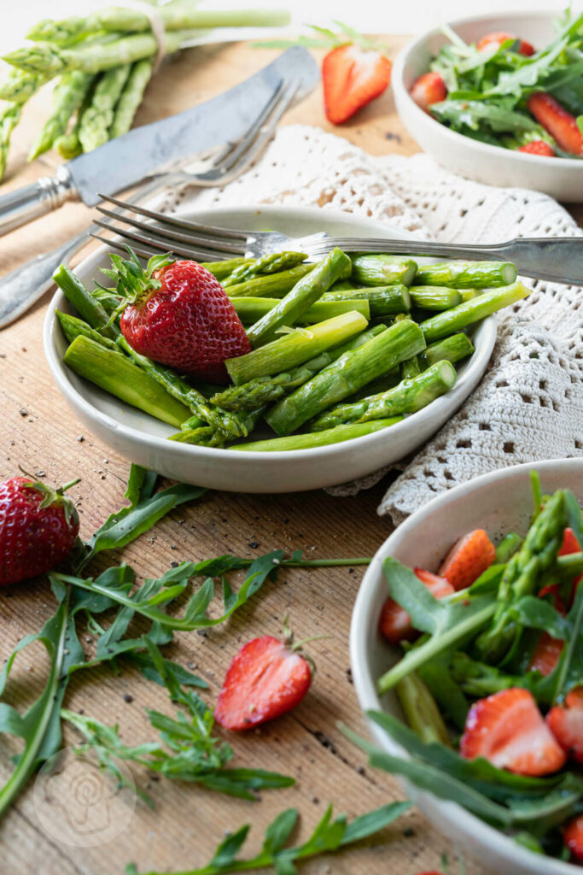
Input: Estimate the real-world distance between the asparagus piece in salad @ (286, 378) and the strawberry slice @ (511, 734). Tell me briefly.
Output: It's about 168 mm.
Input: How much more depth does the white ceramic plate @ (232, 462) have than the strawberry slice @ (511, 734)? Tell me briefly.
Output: Just about 77 mm.
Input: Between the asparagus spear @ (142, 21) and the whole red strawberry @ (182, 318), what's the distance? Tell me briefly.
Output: About 326 mm.
